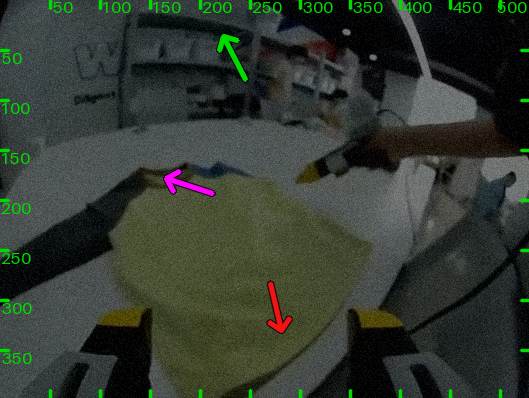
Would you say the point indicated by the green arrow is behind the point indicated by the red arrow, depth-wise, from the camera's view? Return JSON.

{"result": true}

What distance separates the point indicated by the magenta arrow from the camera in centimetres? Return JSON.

{"result_cm": 44}

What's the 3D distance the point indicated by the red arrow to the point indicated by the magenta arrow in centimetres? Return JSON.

{"result_cm": 38}

